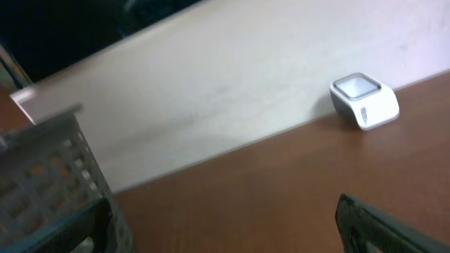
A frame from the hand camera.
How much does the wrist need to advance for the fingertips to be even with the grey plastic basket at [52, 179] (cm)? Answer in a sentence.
Along the tool axis, the grey plastic basket sits beyond the tool tip by 15.4 centimeters.
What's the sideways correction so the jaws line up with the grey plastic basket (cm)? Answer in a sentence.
Lining my fingers up with the grey plastic basket takes a sideways move of 21.7 centimeters to the left.
